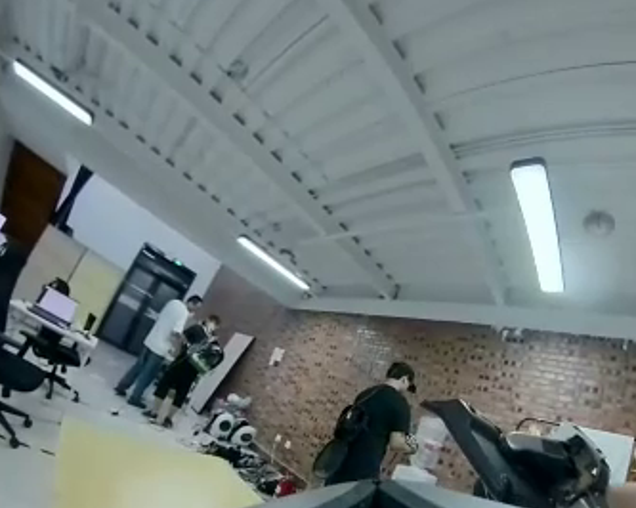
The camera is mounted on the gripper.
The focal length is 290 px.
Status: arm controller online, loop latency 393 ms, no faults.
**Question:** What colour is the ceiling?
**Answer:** The ceiling is white.

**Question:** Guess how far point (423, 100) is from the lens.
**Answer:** around 1.67 m

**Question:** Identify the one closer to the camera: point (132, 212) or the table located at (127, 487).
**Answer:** the table located at (127, 487)

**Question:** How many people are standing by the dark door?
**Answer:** Two people

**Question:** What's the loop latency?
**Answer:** The loop latency is 393 ms.

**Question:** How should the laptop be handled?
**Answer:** Gently, holding it by its base

